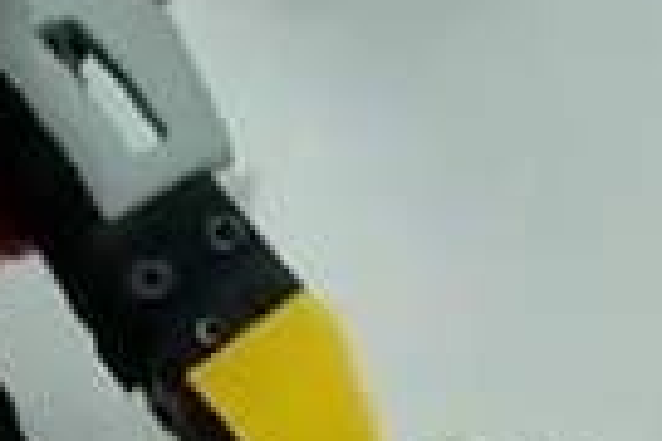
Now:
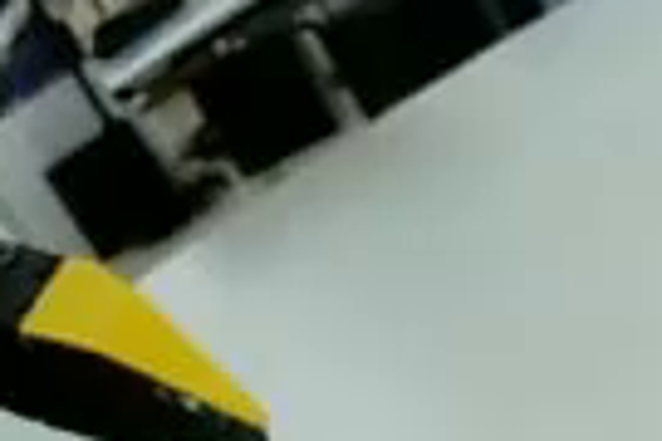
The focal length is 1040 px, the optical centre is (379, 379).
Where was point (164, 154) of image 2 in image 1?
out of view
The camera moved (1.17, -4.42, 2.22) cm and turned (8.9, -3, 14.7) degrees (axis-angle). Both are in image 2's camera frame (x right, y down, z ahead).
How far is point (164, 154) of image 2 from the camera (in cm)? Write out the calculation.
Same point in image 1: out of view, so can't triangulate
Depth by eye ≈ 348.9 cm
